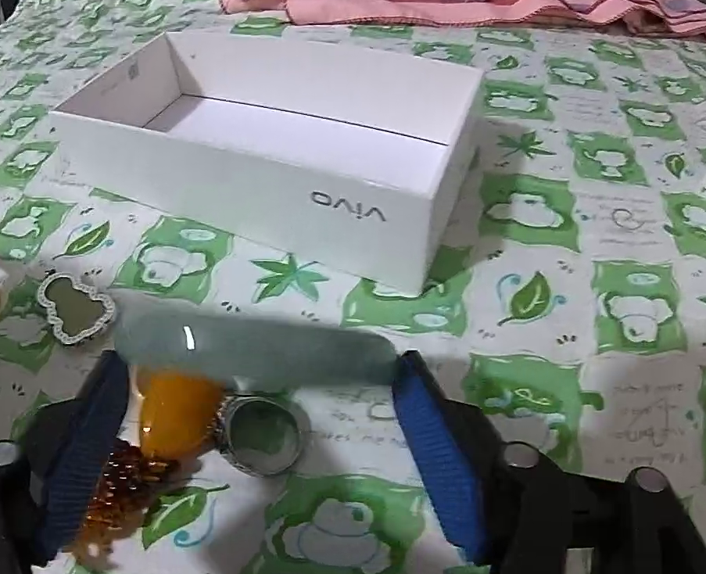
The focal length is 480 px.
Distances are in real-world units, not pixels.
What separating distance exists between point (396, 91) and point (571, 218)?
3.96 inches

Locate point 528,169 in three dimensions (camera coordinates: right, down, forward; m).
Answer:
(0.086, -0.053, 0.215)

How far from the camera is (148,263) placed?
184 millimetres

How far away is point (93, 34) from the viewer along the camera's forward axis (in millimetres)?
377

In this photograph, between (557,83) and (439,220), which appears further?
(557,83)

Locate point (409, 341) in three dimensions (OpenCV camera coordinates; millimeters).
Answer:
(19, 18, 160)

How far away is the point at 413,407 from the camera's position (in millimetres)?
105

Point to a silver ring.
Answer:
(263, 431)

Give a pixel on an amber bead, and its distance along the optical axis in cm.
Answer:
(178, 416), 13.0 cm

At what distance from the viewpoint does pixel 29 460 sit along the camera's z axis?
0.205 feet

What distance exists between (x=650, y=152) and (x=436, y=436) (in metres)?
0.23

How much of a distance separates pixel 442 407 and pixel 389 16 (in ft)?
1.04

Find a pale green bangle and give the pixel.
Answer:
(255, 344)

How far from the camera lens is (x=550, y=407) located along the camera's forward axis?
0.470 ft

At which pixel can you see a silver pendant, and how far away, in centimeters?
(77, 306), 16.9 centimeters

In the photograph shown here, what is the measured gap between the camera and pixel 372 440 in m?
0.14

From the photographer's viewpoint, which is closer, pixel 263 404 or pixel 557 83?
pixel 263 404

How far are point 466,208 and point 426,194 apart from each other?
0.06 metres

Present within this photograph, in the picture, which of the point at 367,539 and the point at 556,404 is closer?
the point at 367,539

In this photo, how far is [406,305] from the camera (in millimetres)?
171

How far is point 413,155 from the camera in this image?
0.22 m

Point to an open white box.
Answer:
(263, 149)
